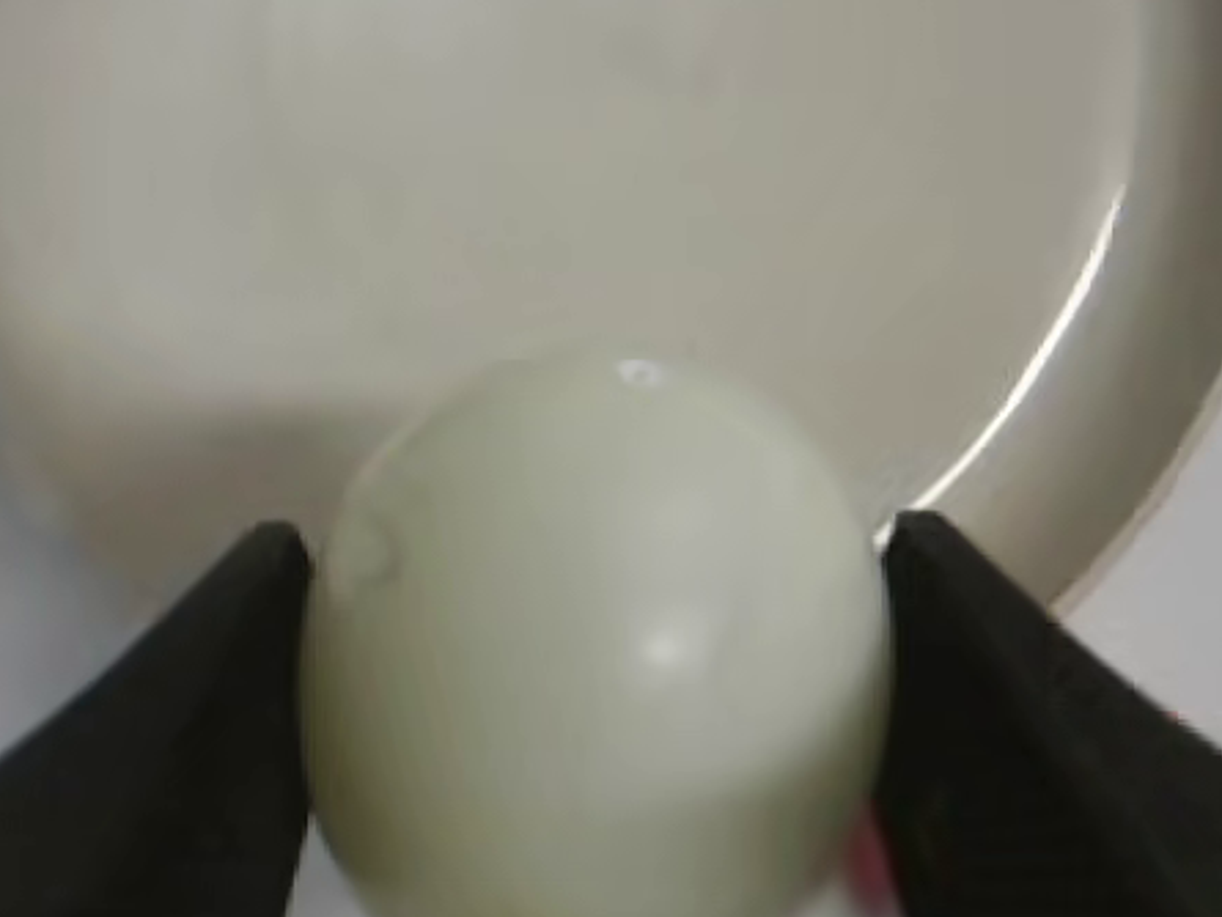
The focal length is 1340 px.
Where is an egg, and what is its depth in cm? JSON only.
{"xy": [594, 693], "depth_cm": 9.5}
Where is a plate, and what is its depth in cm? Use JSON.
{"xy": [1157, 322], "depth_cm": 21.7}
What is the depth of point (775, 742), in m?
0.098
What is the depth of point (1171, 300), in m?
0.216
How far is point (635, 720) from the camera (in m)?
0.095
